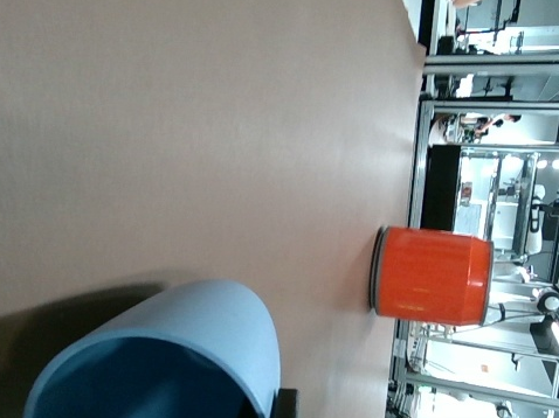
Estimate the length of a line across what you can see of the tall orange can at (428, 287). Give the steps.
True size: about 17.1 cm
Edge pixels: (424, 321), (436, 230)
Apparent size = sqrt((436 - 424)^2 + (321 - 230)^2) = 92 px
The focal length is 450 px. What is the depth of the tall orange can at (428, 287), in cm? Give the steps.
Depth = focal length * true size / apparent size = 450 * 17.1 / 92 = 83.6 cm
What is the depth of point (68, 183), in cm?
16.2
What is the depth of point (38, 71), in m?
0.145
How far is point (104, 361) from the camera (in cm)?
17.1
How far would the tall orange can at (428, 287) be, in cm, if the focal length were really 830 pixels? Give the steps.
Depth = focal length * true size / apparent size = 830 * 17.1 / 92 = 154.3 cm
